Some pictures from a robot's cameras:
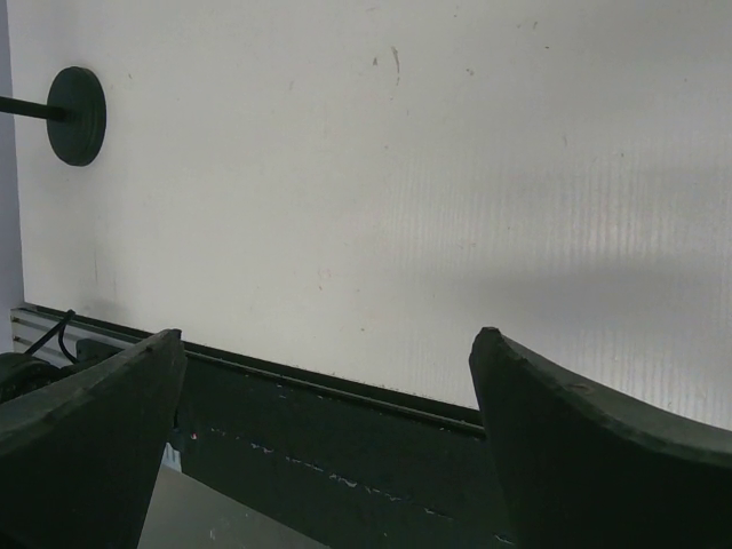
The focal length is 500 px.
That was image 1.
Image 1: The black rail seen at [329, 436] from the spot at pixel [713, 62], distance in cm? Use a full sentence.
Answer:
The 3D distance between the black rail seen at [329, 436] and the spot at pixel [713, 62] comes to 33.9 centimeters.
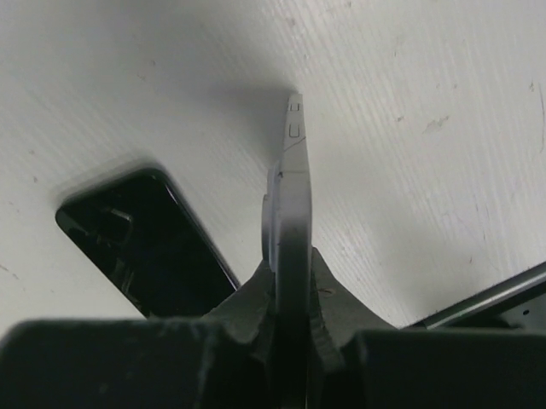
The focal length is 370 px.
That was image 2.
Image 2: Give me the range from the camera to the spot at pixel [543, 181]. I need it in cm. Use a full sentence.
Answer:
Along the camera's viewing axis, the spot at pixel [543, 181] is 24.9 centimeters out.
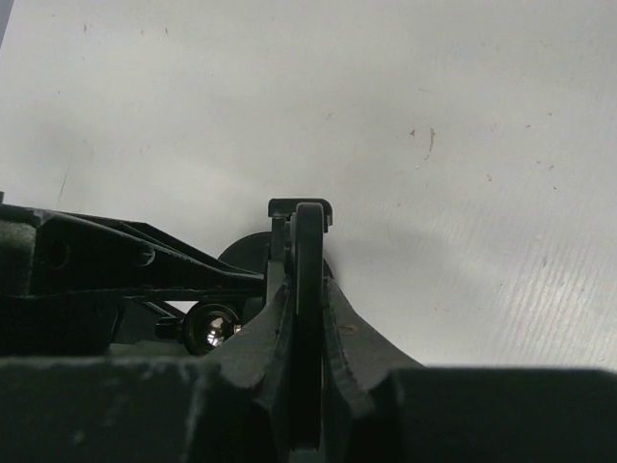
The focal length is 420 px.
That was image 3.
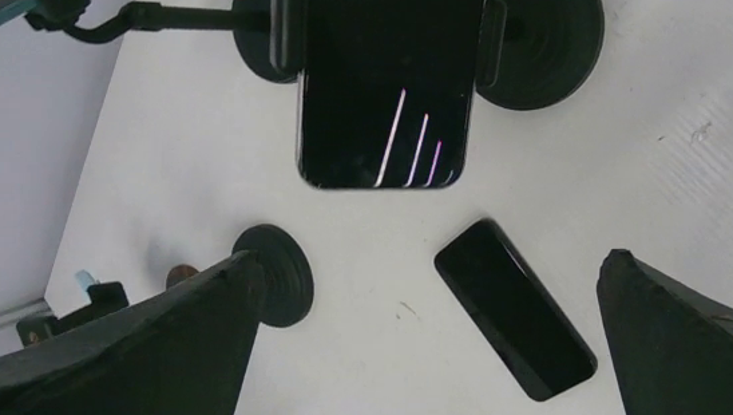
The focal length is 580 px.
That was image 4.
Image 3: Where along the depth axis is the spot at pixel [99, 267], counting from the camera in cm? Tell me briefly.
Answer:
The depth of the spot at pixel [99, 267] is 12.1 centimeters.
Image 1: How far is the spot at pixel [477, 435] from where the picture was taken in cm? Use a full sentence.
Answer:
Measured from the camera, the spot at pixel [477, 435] is 33.0 centimeters away.
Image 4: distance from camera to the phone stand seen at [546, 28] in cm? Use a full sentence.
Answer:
The phone stand seen at [546, 28] appears at a camera distance of 37.6 centimeters.
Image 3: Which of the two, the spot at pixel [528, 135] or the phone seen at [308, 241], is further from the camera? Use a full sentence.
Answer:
Given the spot at pixel [528, 135] and the phone seen at [308, 241], the farther one from the lens is the spot at pixel [528, 135].
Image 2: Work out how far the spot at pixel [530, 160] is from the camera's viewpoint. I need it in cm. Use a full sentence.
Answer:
The image puts the spot at pixel [530, 160] at a depth of 23.9 centimeters.
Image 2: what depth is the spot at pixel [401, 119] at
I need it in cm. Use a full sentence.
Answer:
Relative to the camera, the spot at pixel [401, 119] sits at a depth of 21.7 centimeters.
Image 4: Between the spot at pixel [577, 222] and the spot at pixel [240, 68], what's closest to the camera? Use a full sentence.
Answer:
Between the spot at pixel [577, 222] and the spot at pixel [240, 68], the lens is nearest to the spot at pixel [577, 222].
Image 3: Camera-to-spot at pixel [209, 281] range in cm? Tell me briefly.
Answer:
The depth of the spot at pixel [209, 281] is 16.5 centimeters.
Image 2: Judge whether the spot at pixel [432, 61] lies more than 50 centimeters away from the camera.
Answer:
no
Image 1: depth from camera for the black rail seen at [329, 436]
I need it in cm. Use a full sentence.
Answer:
The black rail seen at [329, 436] lies at roughly 39.6 centimeters from the camera.
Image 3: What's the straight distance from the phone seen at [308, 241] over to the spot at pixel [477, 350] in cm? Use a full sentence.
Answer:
The distance of the phone seen at [308, 241] from the spot at pixel [477, 350] is about 25.1 centimeters.
